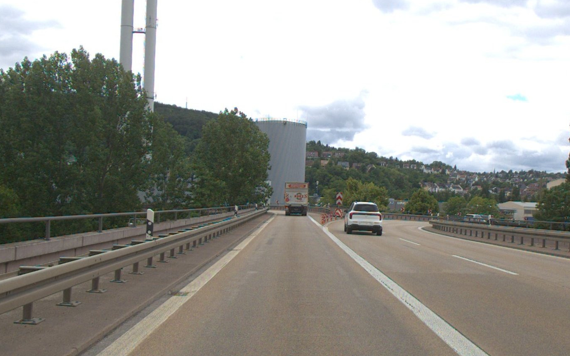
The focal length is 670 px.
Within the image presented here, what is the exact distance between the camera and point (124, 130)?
3143 inches

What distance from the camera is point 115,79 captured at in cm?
7907

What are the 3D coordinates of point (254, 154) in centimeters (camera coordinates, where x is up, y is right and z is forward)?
(264, -354, 7878)

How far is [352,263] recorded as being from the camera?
58.5 feet

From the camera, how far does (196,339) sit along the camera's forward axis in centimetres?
761

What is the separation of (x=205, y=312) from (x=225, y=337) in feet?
5.48

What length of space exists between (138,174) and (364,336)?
2810 inches

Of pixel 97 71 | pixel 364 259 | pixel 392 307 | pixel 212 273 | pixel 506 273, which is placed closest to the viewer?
pixel 392 307

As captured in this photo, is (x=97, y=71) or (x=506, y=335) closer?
(x=506, y=335)

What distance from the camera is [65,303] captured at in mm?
9017

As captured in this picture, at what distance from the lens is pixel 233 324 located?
857 cm

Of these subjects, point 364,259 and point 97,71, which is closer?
point 364,259

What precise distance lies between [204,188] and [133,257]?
69.0 meters

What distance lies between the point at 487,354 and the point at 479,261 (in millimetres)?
13200

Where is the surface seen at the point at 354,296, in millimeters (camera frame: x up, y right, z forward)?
(-1927, 1178, 11414)

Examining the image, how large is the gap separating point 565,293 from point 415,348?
596 centimetres

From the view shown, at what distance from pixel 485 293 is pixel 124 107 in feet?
234

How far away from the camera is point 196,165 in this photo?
3094 inches

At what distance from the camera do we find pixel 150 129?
79262mm

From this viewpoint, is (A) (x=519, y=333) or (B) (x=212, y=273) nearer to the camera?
(A) (x=519, y=333)

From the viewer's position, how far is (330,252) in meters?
22.0

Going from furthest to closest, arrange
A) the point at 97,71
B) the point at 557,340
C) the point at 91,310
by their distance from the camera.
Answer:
the point at 97,71 → the point at 91,310 → the point at 557,340

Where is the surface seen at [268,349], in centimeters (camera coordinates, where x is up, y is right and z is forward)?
(-176, -17, 720)
